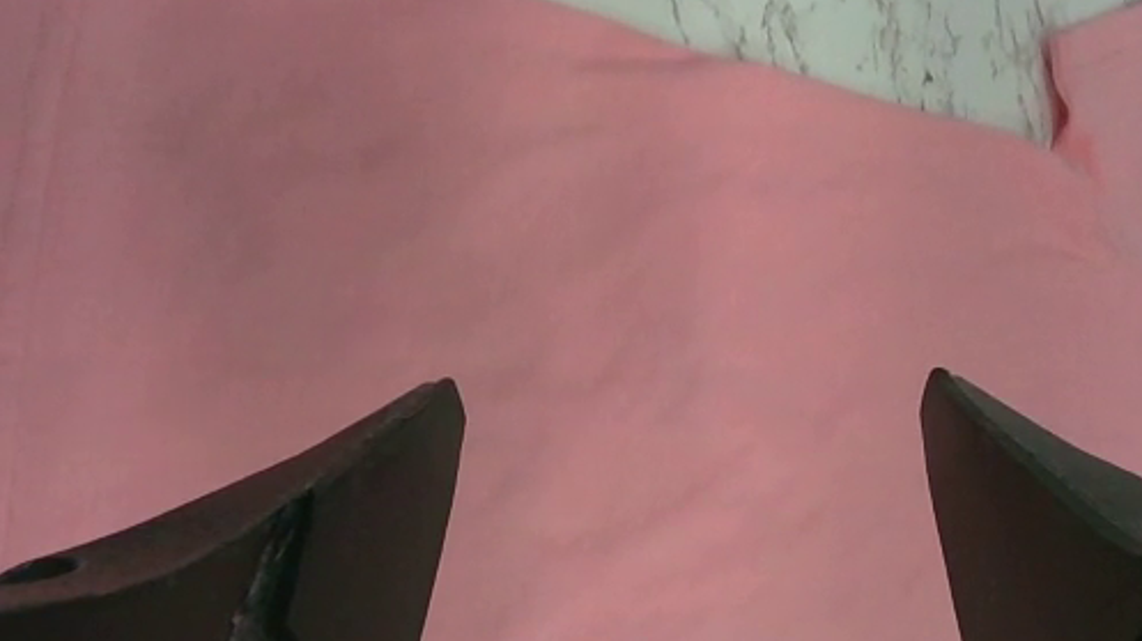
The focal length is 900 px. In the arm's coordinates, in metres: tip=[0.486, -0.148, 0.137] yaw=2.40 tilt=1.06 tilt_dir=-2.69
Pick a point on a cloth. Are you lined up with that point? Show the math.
Cloth: pixel (283, 171)
Where the gripper would land if lowered vertically: (455, 382)
Error right in the picture ≈ -0.046 m
Error up in the picture ≈ 0.054 m
Picture right, in the arm's axes = (cos(yaw), sin(yaw)) = (cos(2.40), sin(2.40)) = (-0.737, 0.675)
Picture up, in the arm's axes = (-sin(yaw), cos(yaw)) = (-0.675, -0.737)
Move = error right · picture right + error up · picture up = -0.046 · (-0.737, 0.675) + 0.054 · (-0.675, -0.737) = (-0.003, -0.071) m
Target = tip + move = (0.486, -0.148) + (-0.003, -0.071) = (0.483, -0.219) m
Length of the move = √((-0.003)² + (-0.071)²) = 0.071 m
Lined up (within 0.02 m)? 0.071 ≥ 0.02, so no
